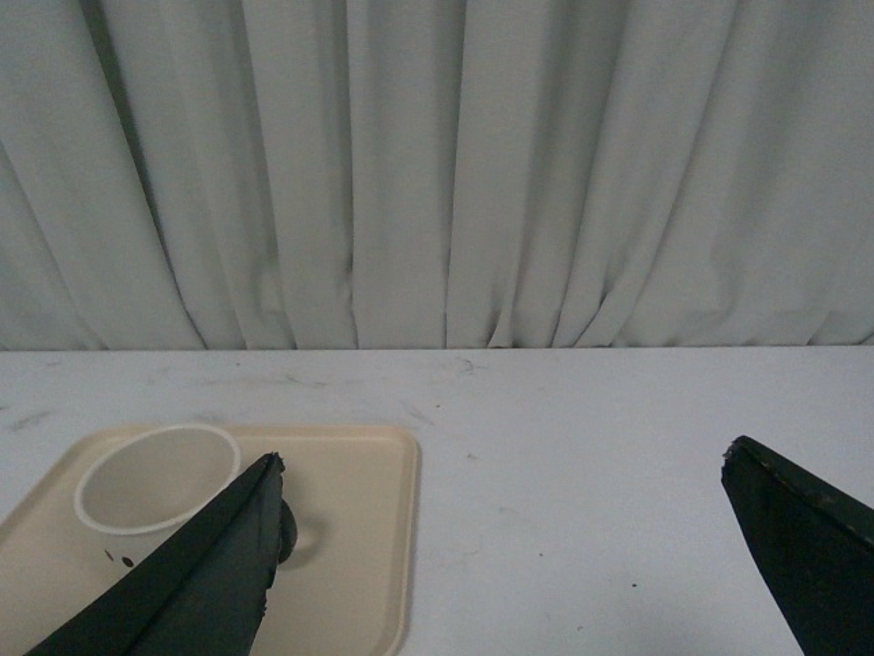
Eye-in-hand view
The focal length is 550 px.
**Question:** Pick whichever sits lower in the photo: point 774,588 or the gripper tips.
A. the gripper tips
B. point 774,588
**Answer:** B

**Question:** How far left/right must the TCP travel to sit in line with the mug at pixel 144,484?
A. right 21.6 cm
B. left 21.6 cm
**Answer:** B

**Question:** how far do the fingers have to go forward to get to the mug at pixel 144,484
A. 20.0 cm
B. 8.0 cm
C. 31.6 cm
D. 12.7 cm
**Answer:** A

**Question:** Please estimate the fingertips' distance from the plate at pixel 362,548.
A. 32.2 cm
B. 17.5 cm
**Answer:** A

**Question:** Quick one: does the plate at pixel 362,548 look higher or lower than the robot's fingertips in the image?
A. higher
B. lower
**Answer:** B

